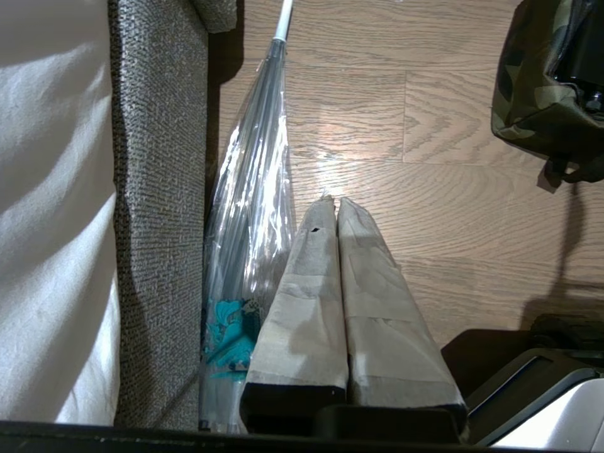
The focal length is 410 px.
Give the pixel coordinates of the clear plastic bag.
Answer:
(251, 208)

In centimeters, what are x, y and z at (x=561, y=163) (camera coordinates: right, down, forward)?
(35.8, -8.6, 56.8)

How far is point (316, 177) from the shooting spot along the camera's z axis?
0.59 meters

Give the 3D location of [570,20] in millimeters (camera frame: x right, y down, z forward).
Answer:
(280, -215, 430)

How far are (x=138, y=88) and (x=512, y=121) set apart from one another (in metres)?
0.47

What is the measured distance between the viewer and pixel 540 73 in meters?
0.47

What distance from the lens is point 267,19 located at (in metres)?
0.59

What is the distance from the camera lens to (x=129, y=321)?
27.9 centimetres

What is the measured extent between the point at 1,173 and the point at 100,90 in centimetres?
10.2

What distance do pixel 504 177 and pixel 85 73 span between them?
21.57 inches

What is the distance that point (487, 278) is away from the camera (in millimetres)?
589

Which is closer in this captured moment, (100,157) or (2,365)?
(2,365)

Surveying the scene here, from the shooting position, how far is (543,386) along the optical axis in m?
0.35

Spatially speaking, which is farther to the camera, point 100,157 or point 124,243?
point 124,243

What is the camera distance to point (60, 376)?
19.9cm

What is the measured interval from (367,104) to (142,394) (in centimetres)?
47.0

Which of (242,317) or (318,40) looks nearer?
(242,317)

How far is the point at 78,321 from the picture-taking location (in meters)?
0.21
